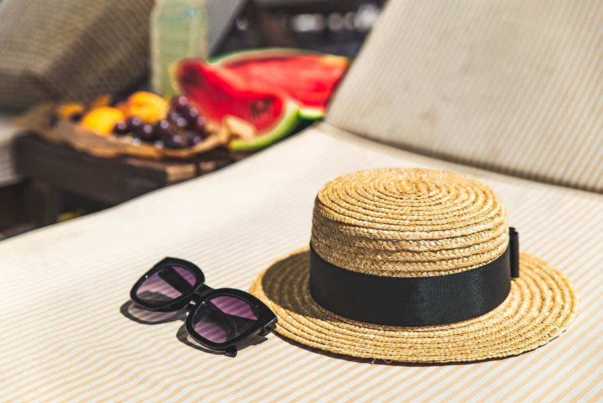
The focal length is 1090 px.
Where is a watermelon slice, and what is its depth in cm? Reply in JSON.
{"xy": [291, 74], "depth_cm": 176.6}
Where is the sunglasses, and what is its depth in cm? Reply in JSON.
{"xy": [204, 306], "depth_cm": 100.3}
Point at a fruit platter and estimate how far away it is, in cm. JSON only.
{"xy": [202, 107], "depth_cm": 173.6}
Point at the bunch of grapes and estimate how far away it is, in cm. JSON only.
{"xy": [169, 127], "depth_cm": 154.0}
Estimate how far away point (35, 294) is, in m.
1.086
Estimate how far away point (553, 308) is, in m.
1.001
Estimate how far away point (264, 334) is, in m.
0.987
